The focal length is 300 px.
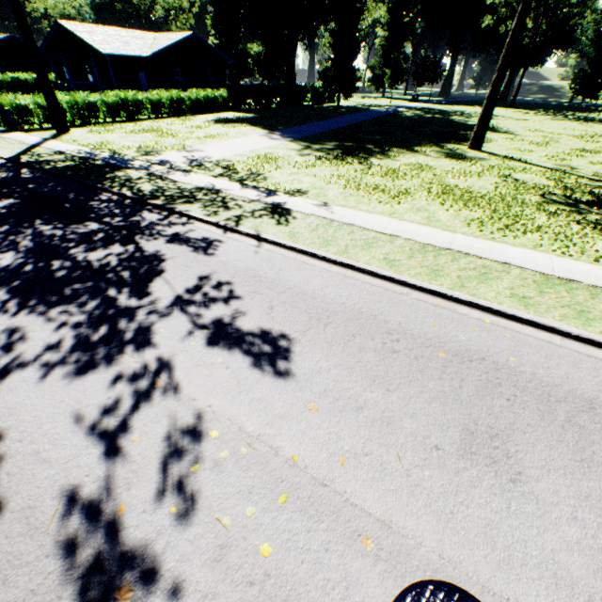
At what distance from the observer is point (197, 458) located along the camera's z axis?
11.3 ft

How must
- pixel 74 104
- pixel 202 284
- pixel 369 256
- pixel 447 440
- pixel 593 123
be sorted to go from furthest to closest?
pixel 593 123 → pixel 74 104 → pixel 369 256 → pixel 202 284 → pixel 447 440

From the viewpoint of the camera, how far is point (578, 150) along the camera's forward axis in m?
20.0

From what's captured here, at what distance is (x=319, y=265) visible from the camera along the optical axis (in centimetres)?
704

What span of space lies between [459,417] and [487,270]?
13.9ft

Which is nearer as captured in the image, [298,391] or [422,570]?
[422,570]

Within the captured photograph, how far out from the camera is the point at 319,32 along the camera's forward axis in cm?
4275

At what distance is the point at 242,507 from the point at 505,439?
3232 millimetres

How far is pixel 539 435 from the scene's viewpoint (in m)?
3.79

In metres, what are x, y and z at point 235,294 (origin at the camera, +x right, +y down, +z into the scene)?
(-1.30, -0.12, 6.00)

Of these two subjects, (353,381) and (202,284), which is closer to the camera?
(353,381)

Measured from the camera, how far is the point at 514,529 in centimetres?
299

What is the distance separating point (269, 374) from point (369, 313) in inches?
90.4

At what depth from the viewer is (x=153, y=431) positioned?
3.69 meters

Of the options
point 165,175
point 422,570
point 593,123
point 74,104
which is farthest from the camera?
point 593,123

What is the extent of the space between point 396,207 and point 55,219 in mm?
10507

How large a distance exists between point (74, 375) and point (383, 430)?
4345 mm

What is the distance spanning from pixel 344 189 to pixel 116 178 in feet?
29.2

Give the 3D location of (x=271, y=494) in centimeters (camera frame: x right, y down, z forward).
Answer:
(-31, 204, 318)

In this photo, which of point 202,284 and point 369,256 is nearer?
point 202,284

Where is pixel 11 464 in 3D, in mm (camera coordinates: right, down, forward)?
(-3208, 1810, 3338)

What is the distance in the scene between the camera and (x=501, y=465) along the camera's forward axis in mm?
3486

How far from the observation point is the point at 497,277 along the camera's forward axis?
21.8 feet
